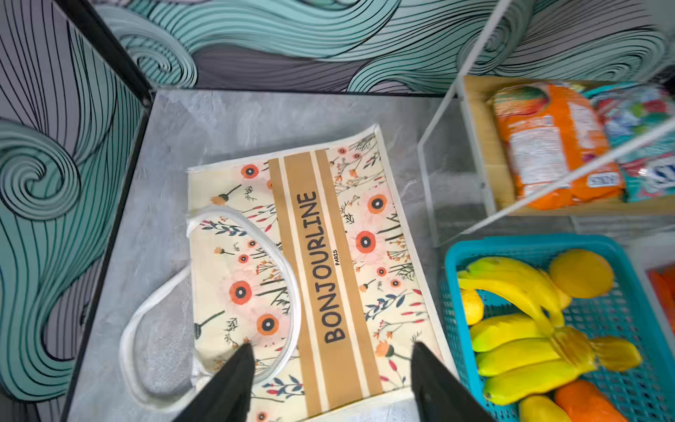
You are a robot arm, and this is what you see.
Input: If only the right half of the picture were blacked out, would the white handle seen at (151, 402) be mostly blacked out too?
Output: no
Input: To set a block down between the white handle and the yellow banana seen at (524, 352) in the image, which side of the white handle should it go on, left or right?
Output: right
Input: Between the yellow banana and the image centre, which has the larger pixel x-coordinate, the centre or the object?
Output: the object
